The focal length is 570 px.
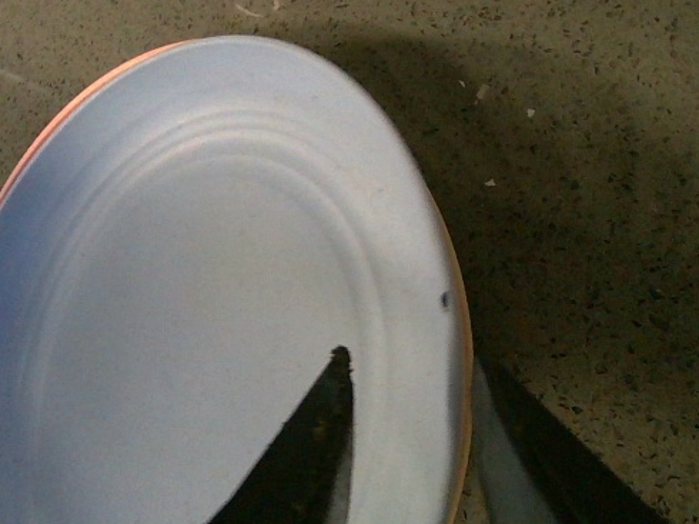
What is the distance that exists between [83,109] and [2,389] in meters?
0.115

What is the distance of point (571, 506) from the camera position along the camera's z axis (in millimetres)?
72

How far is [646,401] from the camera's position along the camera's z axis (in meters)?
0.141

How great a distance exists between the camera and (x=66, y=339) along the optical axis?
0.223m

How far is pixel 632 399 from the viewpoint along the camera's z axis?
0.466 ft

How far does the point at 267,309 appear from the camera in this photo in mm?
178

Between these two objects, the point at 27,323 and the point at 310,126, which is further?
the point at 27,323

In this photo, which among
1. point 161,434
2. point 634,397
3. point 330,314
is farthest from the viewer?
point 161,434

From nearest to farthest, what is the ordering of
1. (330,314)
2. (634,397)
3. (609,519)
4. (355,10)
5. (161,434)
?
(609,519)
(634,397)
(330,314)
(161,434)
(355,10)

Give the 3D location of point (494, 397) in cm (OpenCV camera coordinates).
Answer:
(2.4, 2.2, 9.4)

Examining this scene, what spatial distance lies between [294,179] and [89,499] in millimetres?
133

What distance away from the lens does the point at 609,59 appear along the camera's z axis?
0.161 m

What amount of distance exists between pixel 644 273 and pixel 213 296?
0.129 meters

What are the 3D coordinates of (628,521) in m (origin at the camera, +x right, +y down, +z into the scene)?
(0.032, 0.030, 0.065)

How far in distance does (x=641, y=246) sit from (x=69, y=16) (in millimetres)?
294

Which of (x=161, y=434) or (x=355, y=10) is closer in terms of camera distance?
(x=161, y=434)

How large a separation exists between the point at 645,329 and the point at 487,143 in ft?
0.228

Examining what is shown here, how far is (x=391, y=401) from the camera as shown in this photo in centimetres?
15.0

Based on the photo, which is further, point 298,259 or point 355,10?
point 355,10

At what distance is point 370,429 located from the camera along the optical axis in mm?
153

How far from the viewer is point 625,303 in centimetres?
14.7

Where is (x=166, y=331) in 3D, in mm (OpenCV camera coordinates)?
(-63, 24, 197)

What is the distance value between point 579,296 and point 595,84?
0.062 metres
